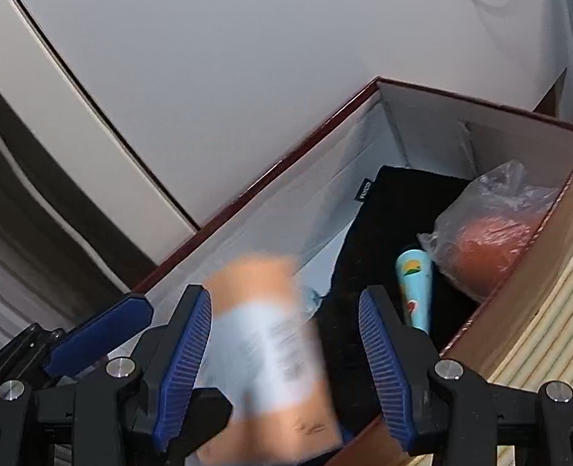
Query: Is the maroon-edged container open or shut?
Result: The maroon-edged container is open at the top.
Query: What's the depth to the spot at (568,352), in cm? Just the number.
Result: 18.9
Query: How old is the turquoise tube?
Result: Can't tell from the photo.
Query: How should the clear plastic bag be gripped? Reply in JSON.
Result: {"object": "clear plastic bag", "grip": "gentle pinch on the loose plastic", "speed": "slow", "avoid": "squeezing the contents or tearing the bag"}
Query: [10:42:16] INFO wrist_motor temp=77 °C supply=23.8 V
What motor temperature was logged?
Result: The logged motor temperature was 77 °C.
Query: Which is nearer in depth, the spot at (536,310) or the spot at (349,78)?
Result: spot at (536,310)
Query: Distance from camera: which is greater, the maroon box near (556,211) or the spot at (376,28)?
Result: spot at (376,28)
